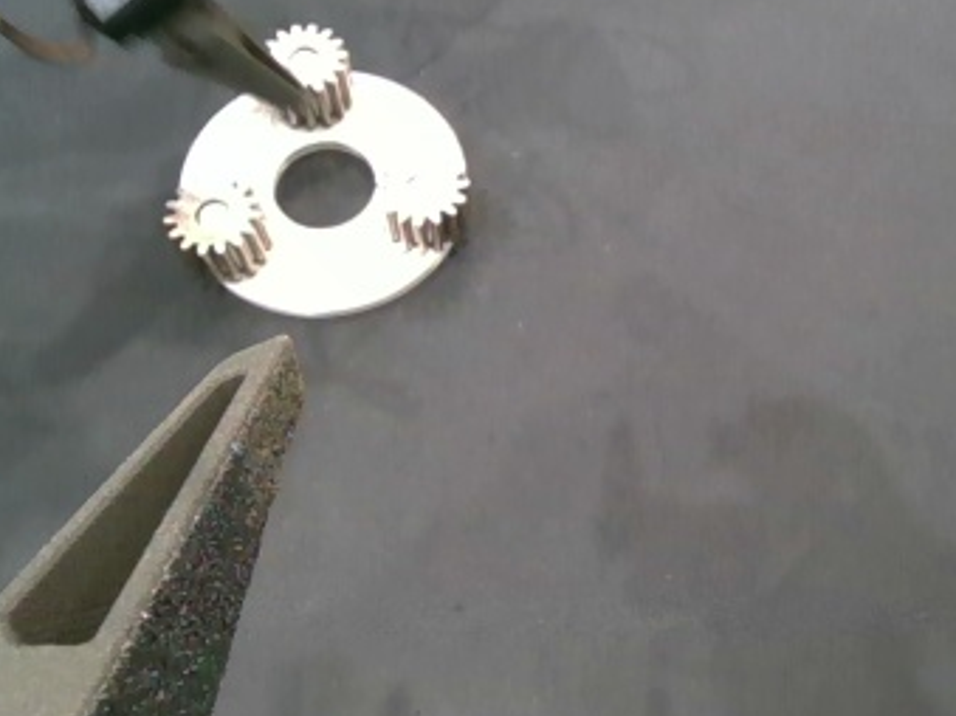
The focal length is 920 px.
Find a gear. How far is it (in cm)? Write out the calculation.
Location: (308, 49)
Opposite edges: (301, 27), (329, 125)
Apparent span = sqrt((329 - 301)^2 + (125 - 27)^2) = 102 px
Actual span: about 4.8 cm
Distance from the camera = focal length * actual span / apparent span = 920 * 4.8 / 102 = 43.3 cm
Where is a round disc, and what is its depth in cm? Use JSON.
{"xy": [339, 269], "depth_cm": 43.2}
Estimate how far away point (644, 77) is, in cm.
49.1
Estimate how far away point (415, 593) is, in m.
0.388
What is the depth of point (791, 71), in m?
0.497
